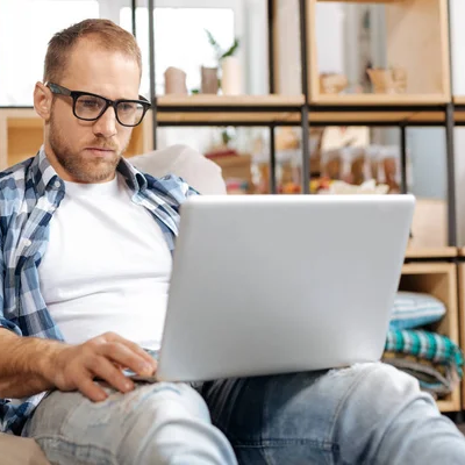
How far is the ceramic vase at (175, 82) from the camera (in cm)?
276.8
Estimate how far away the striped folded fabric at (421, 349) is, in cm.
263.5
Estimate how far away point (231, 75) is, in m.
2.832
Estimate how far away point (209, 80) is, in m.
2.814
